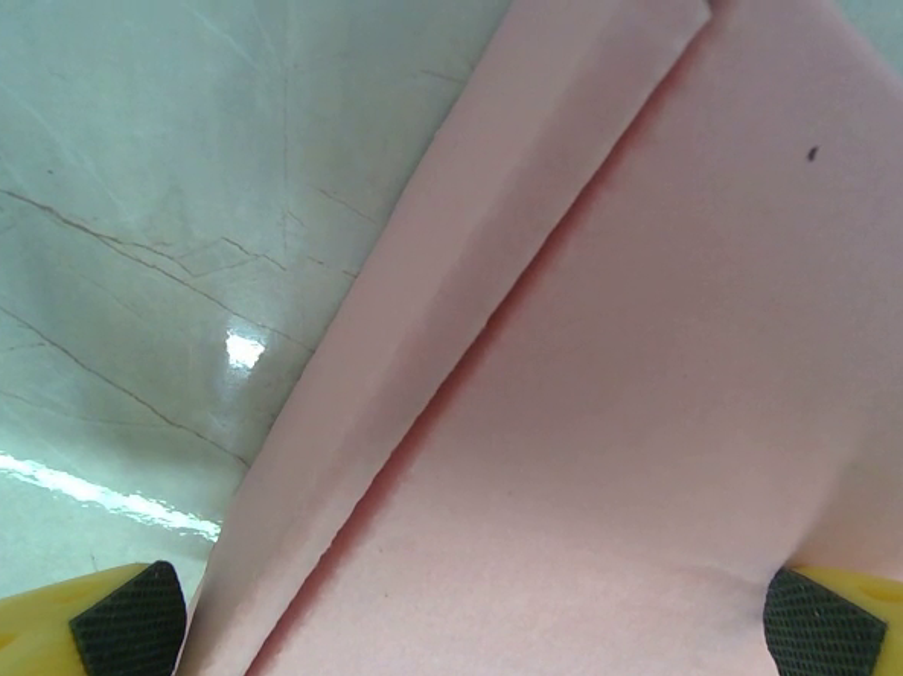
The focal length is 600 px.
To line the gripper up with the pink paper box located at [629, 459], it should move 2 centimetres right and 3 centimetres up.
